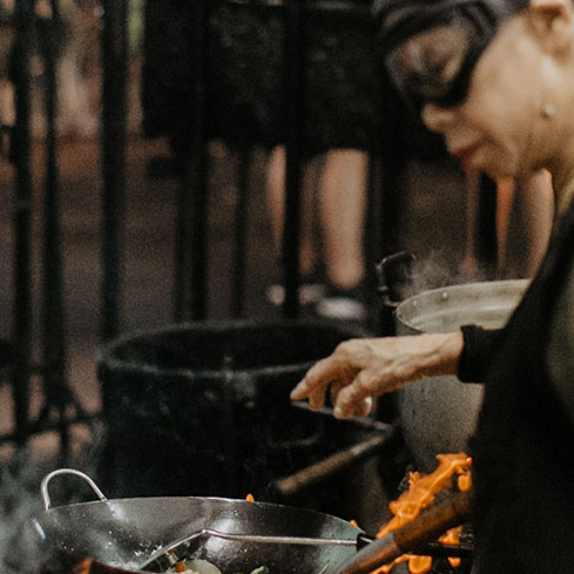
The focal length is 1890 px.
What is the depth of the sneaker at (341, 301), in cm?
874.2
